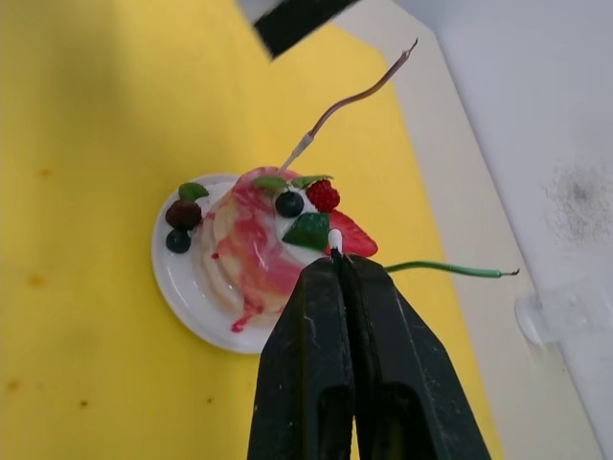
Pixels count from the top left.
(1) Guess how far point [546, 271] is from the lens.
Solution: 22.8 inches
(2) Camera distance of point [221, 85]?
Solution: 12.3 inches
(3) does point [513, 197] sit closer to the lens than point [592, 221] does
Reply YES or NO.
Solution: NO
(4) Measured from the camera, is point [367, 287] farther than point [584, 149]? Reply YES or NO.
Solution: NO
